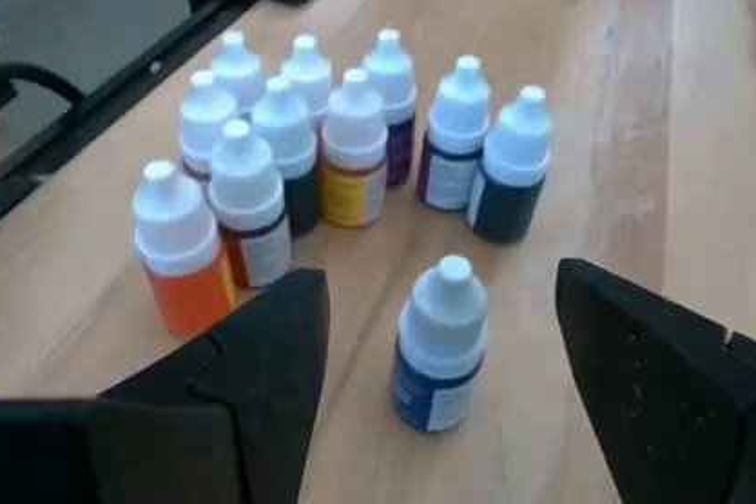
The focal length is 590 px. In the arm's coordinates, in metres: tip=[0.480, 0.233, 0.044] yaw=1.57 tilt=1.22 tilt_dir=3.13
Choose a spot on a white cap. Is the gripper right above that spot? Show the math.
White cap: pixel (388, 62)
Going straight down, the gripper lands at: (445, 280)
Error right in the picture ≈ -0.011 m
Error up in the picture ≈ 0.074 m
Picture right, in the arm's axes = (cos(yaw), sin(yaw)) = (cos(1.57), sin(1.57)) = (0.001, 1.000)
Picture up, in the arm's axes = (-sin(yaw), cos(yaw)) = (-1.000, 0.001)
Move = error right × picture right + error up × picture up = -0.011 × (0.001, 1.000) + 0.074 × (-1.000, 0.001) = (-0.074, -0.011) m
Target = tip + move = (0.480, 0.233) + (-0.074, -0.011) = (0.406, 0.222) m
Length of the move = √((-0.074)² + (-0.011)²) = 0.075 m
Lined up (within 0.02 m)? 0.075 ≥ 0.02, so no
